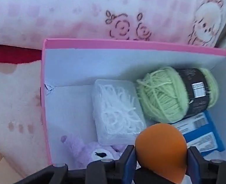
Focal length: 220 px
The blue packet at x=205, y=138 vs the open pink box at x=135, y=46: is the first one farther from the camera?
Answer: yes
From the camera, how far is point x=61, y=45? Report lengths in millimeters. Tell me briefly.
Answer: Point x=61, y=45 lies at roughly 220 mm from the camera.
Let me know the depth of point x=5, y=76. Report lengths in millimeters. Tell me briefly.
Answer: From the viewpoint of this photo, point x=5, y=76 is 282 mm away.
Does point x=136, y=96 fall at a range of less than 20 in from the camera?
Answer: yes
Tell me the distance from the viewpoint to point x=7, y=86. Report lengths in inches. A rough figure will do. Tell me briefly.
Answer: The distance between the lens and point x=7, y=86 is 11 in.
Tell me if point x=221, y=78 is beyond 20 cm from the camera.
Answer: yes
